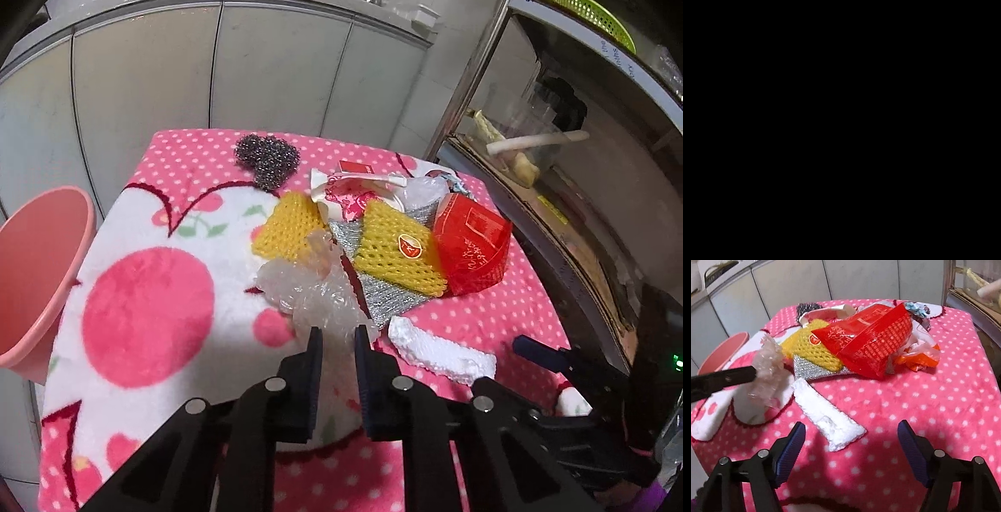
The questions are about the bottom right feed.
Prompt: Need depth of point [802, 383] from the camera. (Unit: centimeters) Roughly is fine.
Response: About 17 cm from the camera.

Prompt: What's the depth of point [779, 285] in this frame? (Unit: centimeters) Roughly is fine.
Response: Around 63 cm.

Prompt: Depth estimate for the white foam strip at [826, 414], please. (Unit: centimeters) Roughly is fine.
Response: The depth is 14 cm.

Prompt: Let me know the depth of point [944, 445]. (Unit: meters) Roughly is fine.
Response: That's 0.11 m.

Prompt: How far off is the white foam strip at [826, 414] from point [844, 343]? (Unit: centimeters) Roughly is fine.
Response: Just about 7 cm.

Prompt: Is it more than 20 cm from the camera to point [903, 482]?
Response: No.

